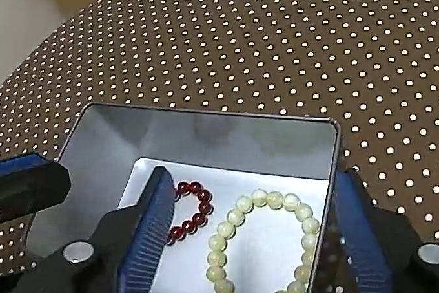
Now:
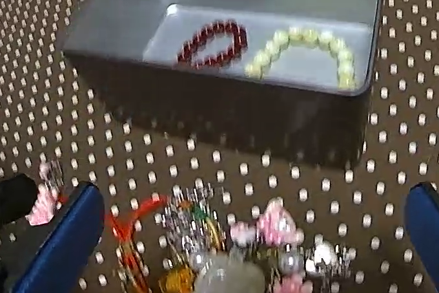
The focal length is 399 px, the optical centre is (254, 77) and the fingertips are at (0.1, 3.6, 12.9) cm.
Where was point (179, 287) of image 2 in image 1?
out of view
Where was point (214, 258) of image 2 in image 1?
out of view
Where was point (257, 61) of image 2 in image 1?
[222, 232]
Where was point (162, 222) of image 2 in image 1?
out of view
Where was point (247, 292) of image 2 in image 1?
out of view
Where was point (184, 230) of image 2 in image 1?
out of view
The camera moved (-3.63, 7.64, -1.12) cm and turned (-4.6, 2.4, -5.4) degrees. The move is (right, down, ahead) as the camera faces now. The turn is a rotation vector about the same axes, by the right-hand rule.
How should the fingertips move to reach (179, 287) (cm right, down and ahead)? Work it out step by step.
Match in image 1: out of view, so can't triangulate
Estimated depth: about 15.9 cm
Right of the camera: about -3.4 cm
Down from the camera: about 9.4 cm
Offset = (right, down, depth) - fingertips = (-3.4, 9.4, 15.9) - (0.1, 3.6, 12.9) = (-3.5, 5.8, 3.0) cm
Between the fingers? no
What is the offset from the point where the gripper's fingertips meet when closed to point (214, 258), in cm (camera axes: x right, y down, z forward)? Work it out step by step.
Match in image 1: out of view, so can't triangulate
Estimated depth: about 16.1 cm
Right of the camera: about -1.8 cm
Down from the camera: about 7.9 cm
Offset = (right, down, depth) - fingertips = (-1.8, 7.9, 16.1) - (0.1, 3.6, 12.9) = (-1.9, 4.3, 3.2) cm
Between the fingers? no
